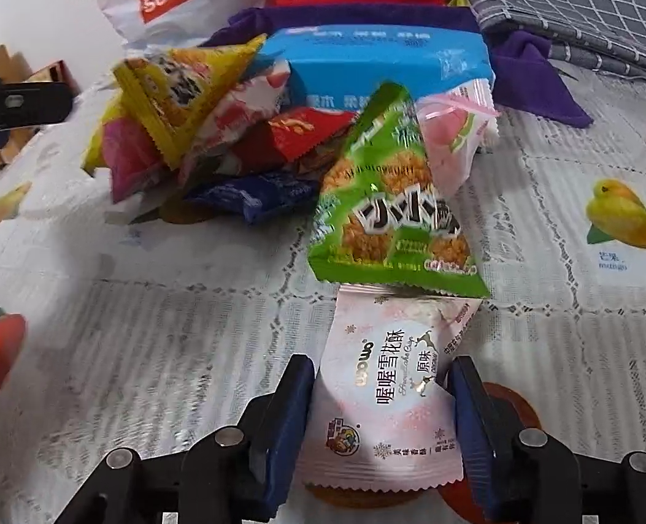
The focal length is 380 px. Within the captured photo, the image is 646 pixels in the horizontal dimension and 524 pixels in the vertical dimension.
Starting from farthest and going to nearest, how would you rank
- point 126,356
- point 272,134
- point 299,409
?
point 272,134, point 126,356, point 299,409

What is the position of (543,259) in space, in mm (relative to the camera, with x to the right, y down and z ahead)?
(100, -1, 152)

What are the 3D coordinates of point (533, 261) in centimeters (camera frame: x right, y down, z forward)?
(9.4, -0.1, 15.2)

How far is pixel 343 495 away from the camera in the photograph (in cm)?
10.5

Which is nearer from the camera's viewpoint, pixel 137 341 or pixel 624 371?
pixel 624 371

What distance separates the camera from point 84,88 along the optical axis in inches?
27.15

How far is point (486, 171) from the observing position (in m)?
0.20

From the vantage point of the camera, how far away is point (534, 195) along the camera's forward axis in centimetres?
18.5

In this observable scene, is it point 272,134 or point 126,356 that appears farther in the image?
point 272,134

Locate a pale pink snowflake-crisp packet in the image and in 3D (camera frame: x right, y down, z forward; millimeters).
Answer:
[392,391], at (19, 37, 101)

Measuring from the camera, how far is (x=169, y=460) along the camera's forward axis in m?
0.07

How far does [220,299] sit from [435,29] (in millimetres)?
223

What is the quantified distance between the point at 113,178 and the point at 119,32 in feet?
1.47

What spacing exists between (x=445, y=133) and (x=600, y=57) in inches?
13.51

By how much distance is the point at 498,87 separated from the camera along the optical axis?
25.1 centimetres

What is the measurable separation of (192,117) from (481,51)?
174mm

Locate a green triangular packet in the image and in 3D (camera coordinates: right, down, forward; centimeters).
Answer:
(392, 214), at (2.3, -1.6, 12.5)

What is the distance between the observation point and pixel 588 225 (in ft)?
0.54

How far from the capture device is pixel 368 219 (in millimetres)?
125
